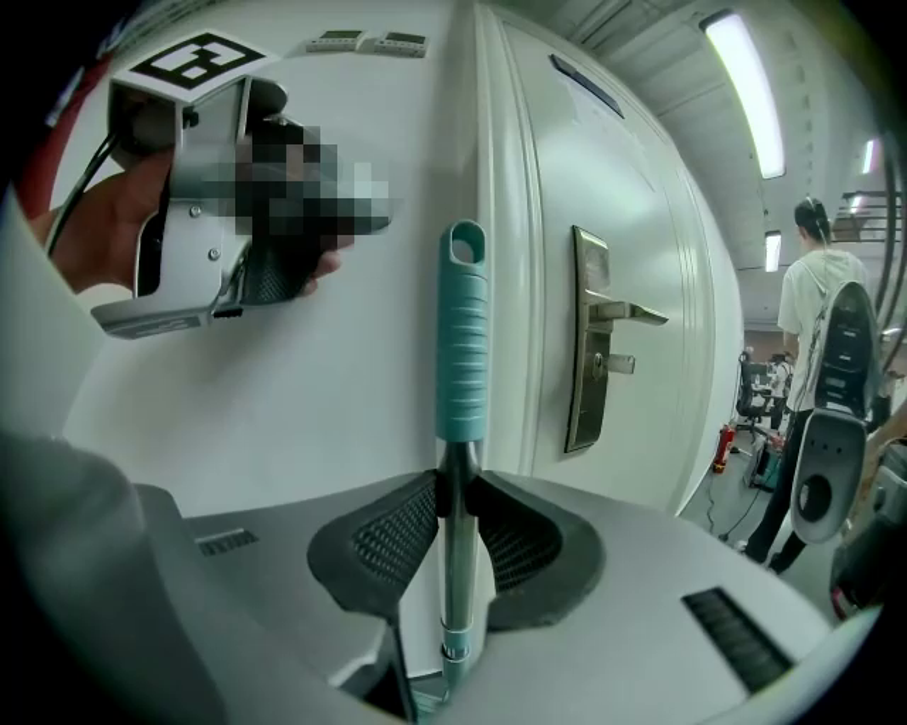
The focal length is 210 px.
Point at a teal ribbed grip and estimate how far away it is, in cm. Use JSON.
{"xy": [461, 414], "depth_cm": 9.6}
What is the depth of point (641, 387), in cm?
37.0
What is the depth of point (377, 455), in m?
0.196
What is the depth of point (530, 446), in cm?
26.5
